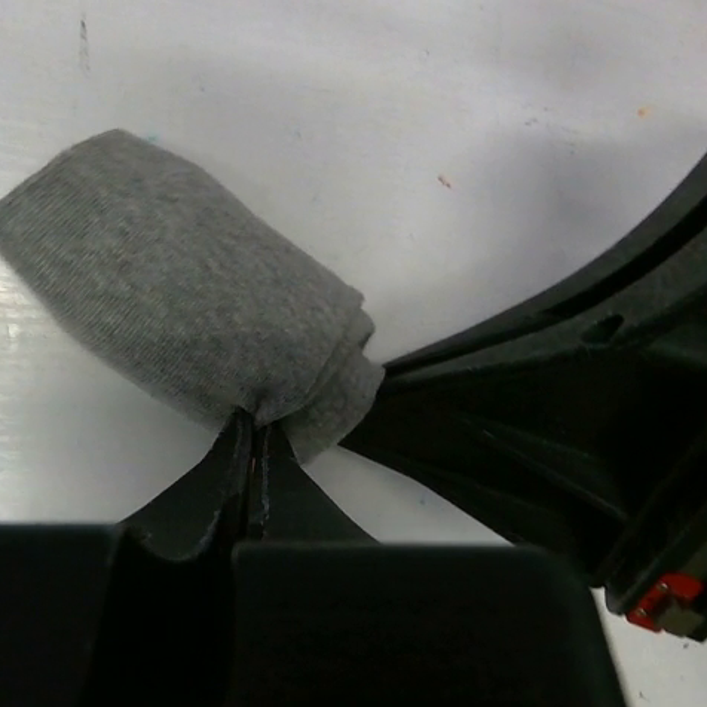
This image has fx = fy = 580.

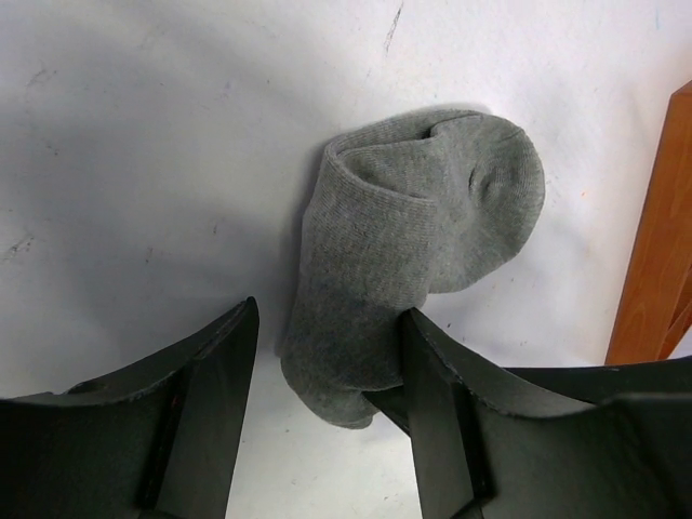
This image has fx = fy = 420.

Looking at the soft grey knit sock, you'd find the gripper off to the left in this shot.
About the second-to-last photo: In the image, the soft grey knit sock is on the left.
